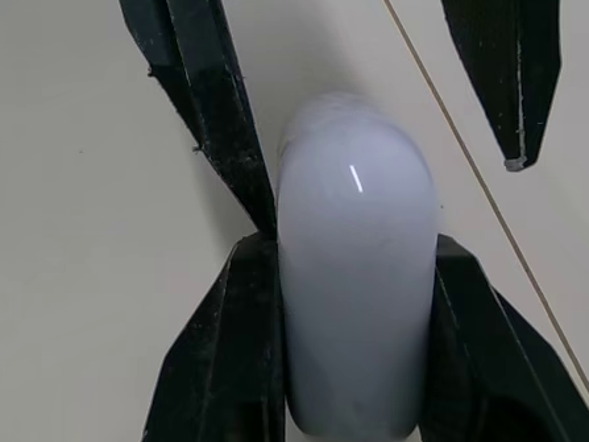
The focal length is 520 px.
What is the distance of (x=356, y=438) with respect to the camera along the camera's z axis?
7.3 cm

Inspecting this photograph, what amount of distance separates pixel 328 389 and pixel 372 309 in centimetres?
1.4

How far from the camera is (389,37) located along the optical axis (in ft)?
0.821

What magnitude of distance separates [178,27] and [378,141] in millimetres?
34

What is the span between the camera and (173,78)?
7.5 cm

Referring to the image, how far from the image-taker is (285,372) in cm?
7.6

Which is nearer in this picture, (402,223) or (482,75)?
(402,223)

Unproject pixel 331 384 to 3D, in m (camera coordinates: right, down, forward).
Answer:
(0.005, 0.022, 0.070)

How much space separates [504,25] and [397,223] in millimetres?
45

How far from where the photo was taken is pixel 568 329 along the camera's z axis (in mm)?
197

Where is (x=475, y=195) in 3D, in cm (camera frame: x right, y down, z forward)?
(7.7, -1.1, 21.7)

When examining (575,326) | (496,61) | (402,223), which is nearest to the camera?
(402,223)

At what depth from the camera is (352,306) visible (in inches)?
2.58

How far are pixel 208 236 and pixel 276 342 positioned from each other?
120 millimetres

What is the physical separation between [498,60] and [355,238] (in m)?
0.049

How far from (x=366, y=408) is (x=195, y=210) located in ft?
0.413

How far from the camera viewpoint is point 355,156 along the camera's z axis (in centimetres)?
6.6

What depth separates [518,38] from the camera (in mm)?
82

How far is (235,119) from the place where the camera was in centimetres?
7.6

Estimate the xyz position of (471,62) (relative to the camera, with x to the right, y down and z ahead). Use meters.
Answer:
(0.035, -0.031, 0.099)

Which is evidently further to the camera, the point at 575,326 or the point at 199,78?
the point at 575,326

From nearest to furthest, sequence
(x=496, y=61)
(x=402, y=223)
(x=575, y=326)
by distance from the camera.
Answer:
(x=402, y=223) < (x=496, y=61) < (x=575, y=326)
